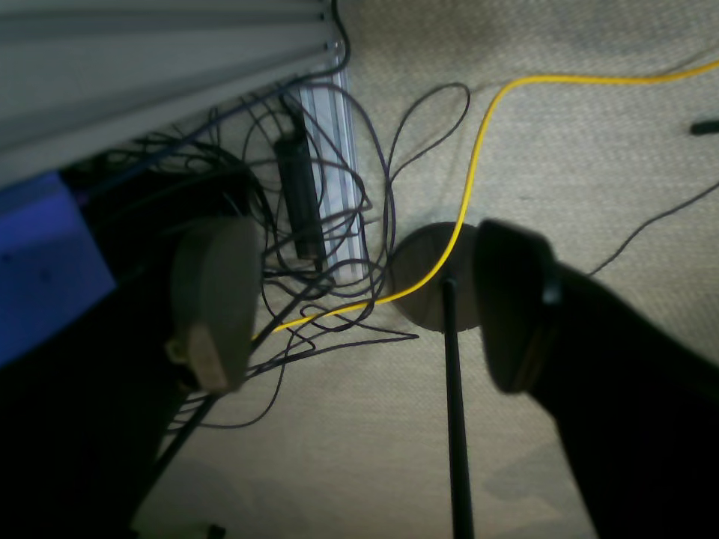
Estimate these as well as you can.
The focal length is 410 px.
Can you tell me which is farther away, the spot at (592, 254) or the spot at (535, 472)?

The spot at (535, 472)

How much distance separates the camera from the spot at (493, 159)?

63.4 cm

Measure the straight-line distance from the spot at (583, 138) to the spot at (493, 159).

12.8 cm

